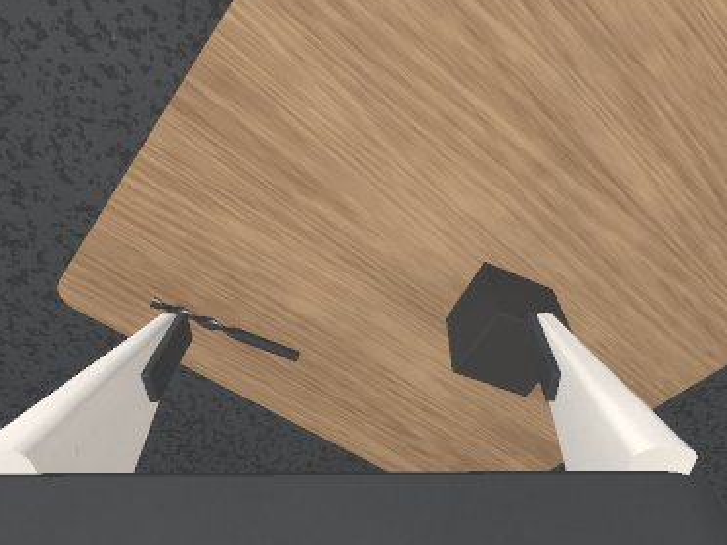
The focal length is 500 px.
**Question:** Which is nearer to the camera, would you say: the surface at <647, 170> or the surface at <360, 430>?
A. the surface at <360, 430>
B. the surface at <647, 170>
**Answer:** B.

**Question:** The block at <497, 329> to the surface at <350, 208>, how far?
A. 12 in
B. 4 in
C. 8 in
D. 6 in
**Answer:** B.

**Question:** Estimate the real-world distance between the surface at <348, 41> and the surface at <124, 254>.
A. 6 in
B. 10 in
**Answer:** A.

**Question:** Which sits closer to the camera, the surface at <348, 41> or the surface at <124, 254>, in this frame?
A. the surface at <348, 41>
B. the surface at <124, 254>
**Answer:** A.

